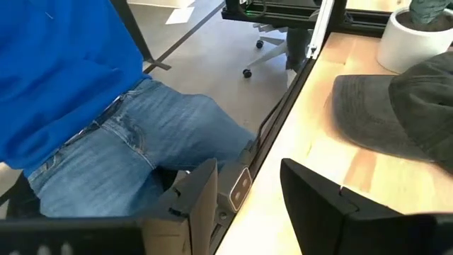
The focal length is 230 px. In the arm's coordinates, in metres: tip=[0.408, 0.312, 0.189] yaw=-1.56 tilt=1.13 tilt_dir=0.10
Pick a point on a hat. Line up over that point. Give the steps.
Hat: at (393, 109)
Where the gripper would land: below the image
Gap right in the image ≈ 0.184 m
Gap up in the image ≈ 0.165 m
Image right, in the arm's axes = (cos(yaw), sin(yaw)) = (cos(-1.56), sin(-1.56)) = (0.011, -1.000)
Image up, in the arm's axes = (-sin(yaw), cos(yaw)) = (1.000, 0.011)
Move = gap right * image right + gap up * image up = 0.184 * (0.011, -1.000) + 0.165 * (1.000, 0.011) = (0.167, -0.182) m
Target = tip + move = (0.408, 0.312) + (0.167, -0.182) = (0.575, 0.130) m
Distance to move = sqrt(0.167^2 + (-0.182)^2) = 0.247 m
Lined up before the move (within 0.02 m)? 0.247 >= 0.02, so no
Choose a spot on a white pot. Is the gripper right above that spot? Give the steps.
White pot: at (408, 45)
Where the gripper would land: below the image
Gap right in the image ≈ 0.252 m
Gap up in the image ≈ 0.281 m
Image right, in the arm's axes = (cos(yaw), sin(yaw)) = (cos(-1.56), sin(-1.56)) = (0.011, -1.000)
Image up, in the arm's axes = (-sin(yaw), cos(yaw)) = (1.000, 0.011)
Move = gap right * image right + gap up * image up = 0.252 * (0.011, -1.000) + 0.281 * (1.000, 0.011) = (0.284, -0.249) m
Target = tip + move = (0.408, 0.312) + (0.284, -0.249) = (0.692, 0.063) m
Distance to move = sqrt(0.284^2 + (-0.249)^2) = 0.378 m
Lined up (within 0.02 m)? 0.378 >= 0.02, so no
